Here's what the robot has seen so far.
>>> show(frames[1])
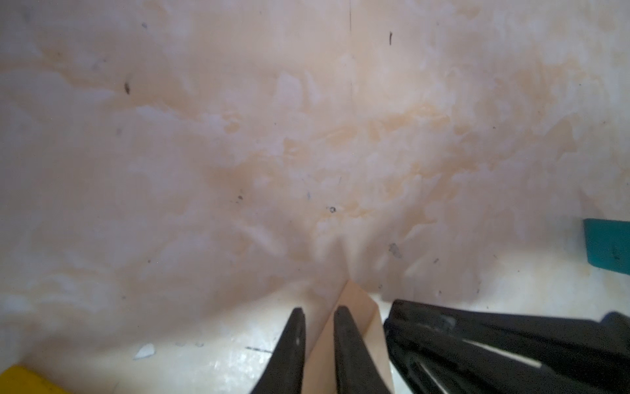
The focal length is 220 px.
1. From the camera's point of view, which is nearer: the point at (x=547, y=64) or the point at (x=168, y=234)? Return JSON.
{"estimate": "point at (x=168, y=234)"}
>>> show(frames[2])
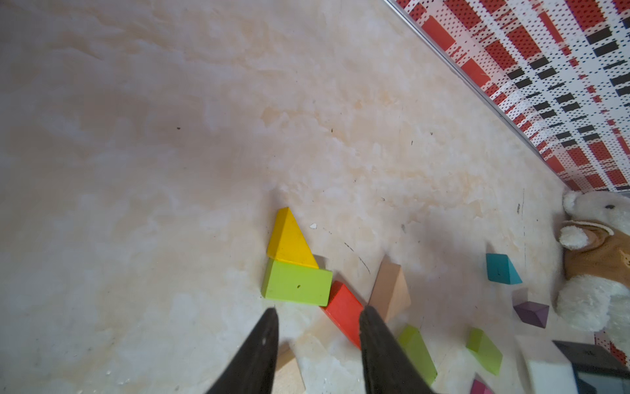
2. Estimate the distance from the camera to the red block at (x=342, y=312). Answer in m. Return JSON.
{"estimate_m": 0.209}
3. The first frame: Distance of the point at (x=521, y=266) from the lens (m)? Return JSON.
{"estimate_m": 0.163}
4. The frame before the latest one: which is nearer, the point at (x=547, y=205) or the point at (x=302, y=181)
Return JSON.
{"estimate": "point at (x=302, y=181)"}
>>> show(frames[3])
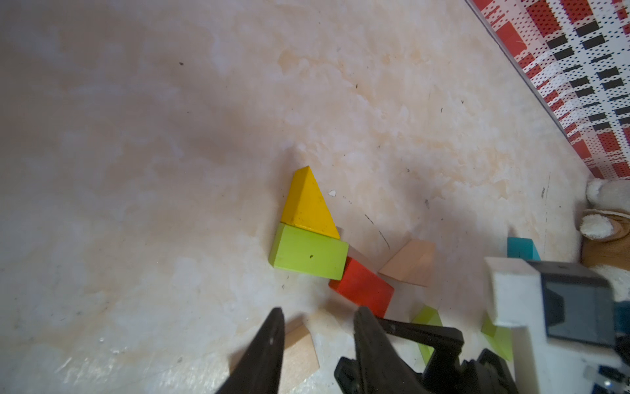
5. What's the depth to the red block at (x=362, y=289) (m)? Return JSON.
{"estimate_m": 0.191}
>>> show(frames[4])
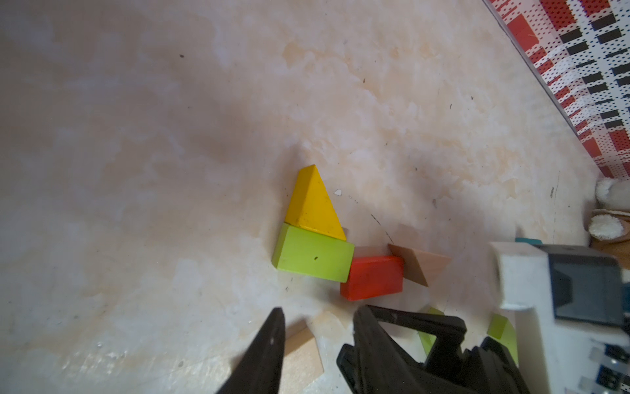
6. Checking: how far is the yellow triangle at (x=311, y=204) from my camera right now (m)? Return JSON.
{"estimate_m": 0.149}
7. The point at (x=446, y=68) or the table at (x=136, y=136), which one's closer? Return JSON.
{"estimate": "table at (x=136, y=136)"}
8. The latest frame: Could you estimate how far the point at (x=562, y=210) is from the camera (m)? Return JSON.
{"estimate_m": 0.405}
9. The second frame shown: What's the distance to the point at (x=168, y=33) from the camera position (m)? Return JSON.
{"estimate_m": 0.183}
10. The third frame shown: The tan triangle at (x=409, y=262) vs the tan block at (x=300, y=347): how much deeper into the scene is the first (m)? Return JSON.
{"estimate_m": 0.050}
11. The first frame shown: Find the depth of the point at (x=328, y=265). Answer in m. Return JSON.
{"estimate_m": 0.117}
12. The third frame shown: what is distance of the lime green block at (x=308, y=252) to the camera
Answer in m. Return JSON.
{"estimate_m": 0.169}
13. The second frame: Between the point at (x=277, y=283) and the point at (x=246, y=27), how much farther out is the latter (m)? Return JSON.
{"estimate_m": 0.030}
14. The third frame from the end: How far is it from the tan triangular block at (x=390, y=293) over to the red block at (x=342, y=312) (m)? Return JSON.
{"estimate_m": 0.056}
